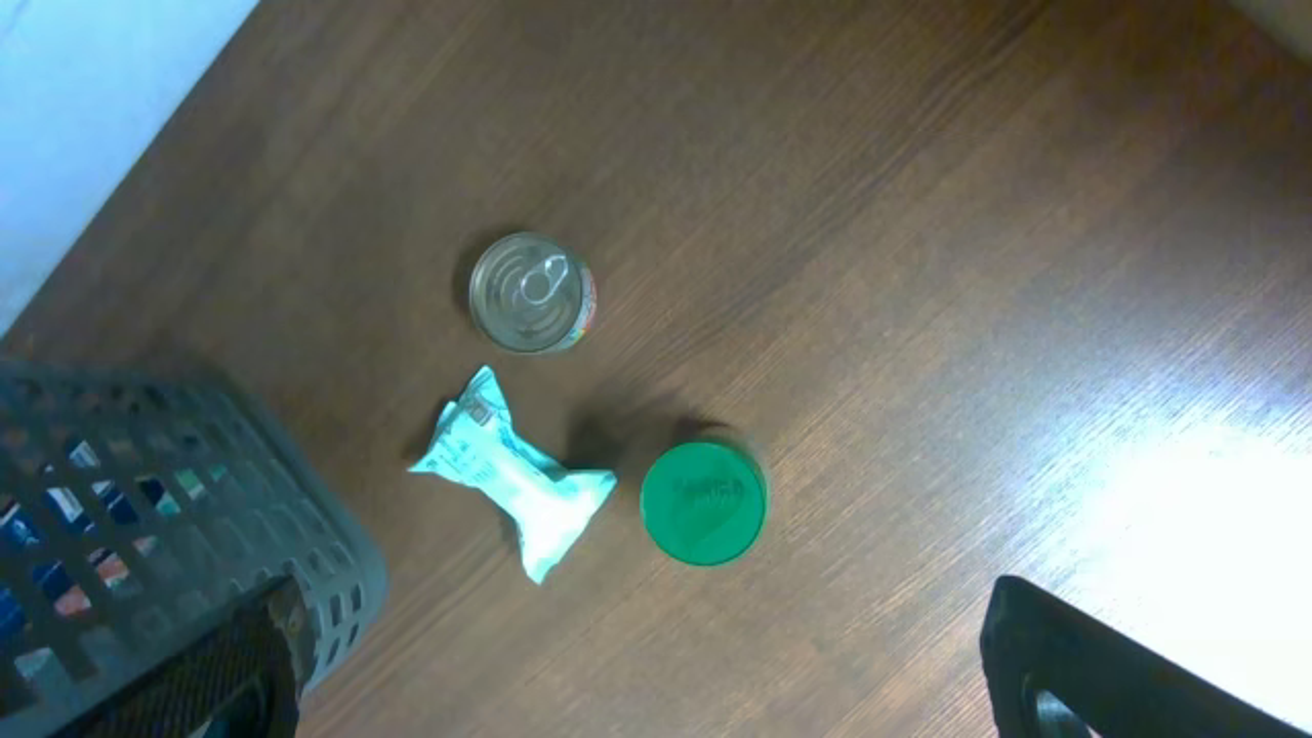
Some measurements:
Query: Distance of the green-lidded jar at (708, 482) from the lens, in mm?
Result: about 346 mm
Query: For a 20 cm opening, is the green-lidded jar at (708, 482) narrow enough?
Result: yep
